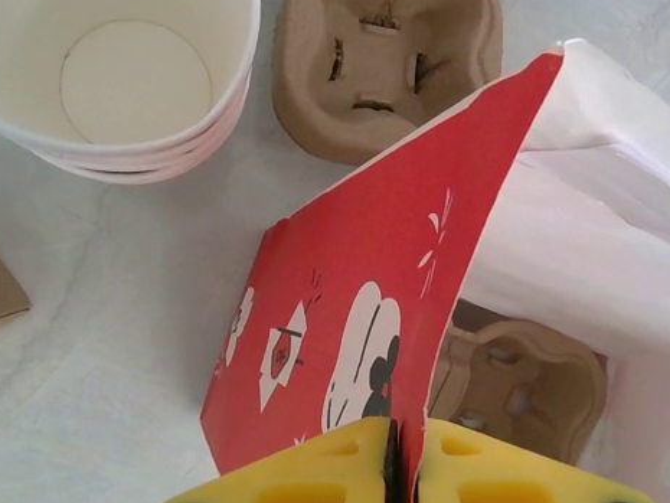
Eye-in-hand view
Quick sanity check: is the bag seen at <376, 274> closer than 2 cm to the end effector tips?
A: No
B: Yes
A

